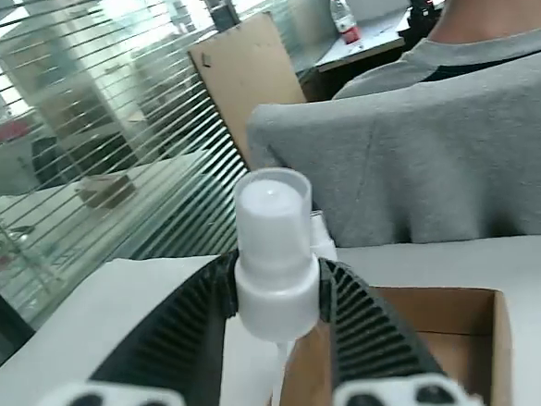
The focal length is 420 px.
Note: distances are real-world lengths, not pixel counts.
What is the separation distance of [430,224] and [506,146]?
110 millimetres

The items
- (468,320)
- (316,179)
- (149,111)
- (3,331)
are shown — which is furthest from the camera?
(149,111)

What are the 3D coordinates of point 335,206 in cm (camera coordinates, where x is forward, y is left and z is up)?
(47.9, -7.5, -0.4)

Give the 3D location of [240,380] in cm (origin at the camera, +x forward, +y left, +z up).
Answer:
(41.2, 2.9, -17.5)

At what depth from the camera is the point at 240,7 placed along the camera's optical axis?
51.31 inches

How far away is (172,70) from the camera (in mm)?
1048

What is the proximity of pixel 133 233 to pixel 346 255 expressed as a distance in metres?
0.550

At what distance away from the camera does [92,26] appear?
880 mm

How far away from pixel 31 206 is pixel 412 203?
2.084ft

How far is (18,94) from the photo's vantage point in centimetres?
74.3

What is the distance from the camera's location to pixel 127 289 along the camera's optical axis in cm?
65.8

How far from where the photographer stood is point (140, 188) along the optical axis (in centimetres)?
93.6

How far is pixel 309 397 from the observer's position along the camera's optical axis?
1.153ft

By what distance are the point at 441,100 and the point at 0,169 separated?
0.679 meters

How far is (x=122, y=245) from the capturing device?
879 mm

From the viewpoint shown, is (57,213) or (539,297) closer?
(539,297)

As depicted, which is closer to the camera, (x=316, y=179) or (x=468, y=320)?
(x=468, y=320)

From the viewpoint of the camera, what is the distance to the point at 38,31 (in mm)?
780

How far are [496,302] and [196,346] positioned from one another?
11.45 inches

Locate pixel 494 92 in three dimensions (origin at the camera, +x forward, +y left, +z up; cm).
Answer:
(35.2, -19.2, 9.4)

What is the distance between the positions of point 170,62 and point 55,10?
28.6 centimetres

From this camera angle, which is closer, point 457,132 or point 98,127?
point 457,132

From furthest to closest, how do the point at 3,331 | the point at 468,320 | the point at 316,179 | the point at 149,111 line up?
the point at 149,111 > the point at 3,331 > the point at 316,179 > the point at 468,320
